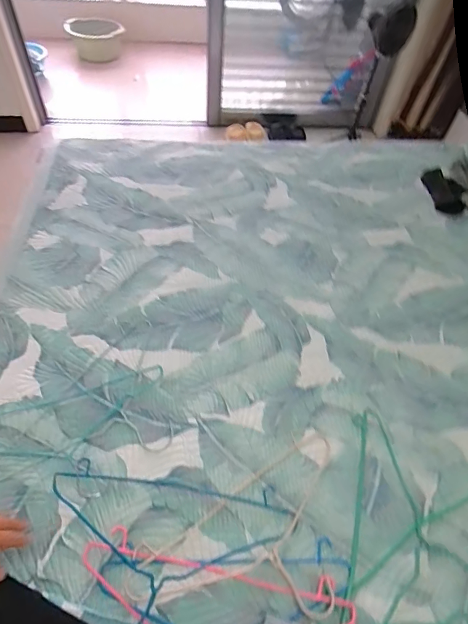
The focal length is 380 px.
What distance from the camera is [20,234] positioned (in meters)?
1.010

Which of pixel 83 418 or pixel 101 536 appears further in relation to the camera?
pixel 83 418

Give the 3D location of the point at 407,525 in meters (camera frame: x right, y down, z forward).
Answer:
(0.280, 0.345, 0.622)

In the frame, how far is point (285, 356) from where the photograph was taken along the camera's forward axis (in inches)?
31.38

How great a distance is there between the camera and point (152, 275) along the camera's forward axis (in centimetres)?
90.6

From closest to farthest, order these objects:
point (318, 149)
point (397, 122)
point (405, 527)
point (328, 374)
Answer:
point (405, 527)
point (328, 374)
point (318, 149)
point (397, 122)

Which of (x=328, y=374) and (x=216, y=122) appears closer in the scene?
(x=328, y=374)

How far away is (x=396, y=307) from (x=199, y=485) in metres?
0.597

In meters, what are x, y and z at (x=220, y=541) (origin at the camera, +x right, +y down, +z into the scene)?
(-0.022, 0.354, 0.585)

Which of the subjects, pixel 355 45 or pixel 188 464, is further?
pixel 355 45

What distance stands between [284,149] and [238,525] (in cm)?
113.8

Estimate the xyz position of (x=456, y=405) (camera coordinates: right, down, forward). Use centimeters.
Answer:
(43.9, 18.5, 76.3)

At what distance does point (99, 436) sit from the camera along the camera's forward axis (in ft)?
2.192

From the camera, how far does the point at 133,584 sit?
0.541 m

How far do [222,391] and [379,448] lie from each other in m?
0.304

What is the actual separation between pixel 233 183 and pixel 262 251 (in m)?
0.288

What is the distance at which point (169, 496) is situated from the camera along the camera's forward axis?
2.029ft

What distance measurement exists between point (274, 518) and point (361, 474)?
17.4 centimetres

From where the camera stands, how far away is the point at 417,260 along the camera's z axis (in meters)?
1.020

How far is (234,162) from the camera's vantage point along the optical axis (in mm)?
1195

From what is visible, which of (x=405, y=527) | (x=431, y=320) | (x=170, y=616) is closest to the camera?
(x=170, y=616)

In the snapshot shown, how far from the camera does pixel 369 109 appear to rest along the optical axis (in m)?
2.157

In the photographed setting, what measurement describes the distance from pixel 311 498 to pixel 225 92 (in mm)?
2458
